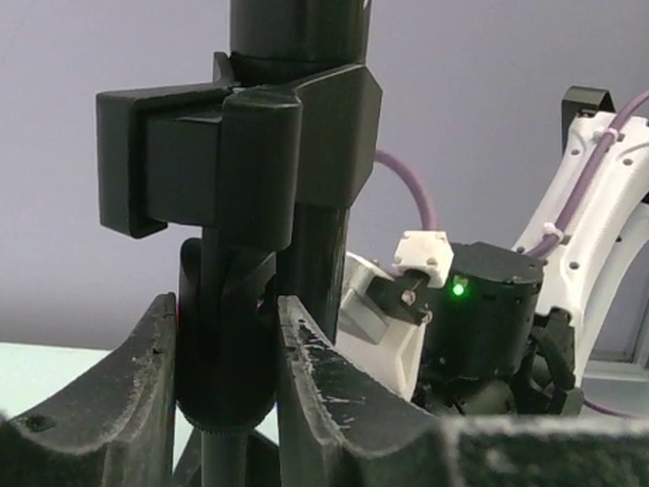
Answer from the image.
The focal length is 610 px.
The clip near <245, 147> and the surface at <418, 348> are 18 centimetres apart.
The surface at <28, 13> and the surface at <601, 389> are 82 centimetres apart.
The surface at <449, 330> and the surface at <121, 80> are 54 centimetres apart.
The surface at <272, 96> and the surface at <248, 407> are 7 centimetres apart.
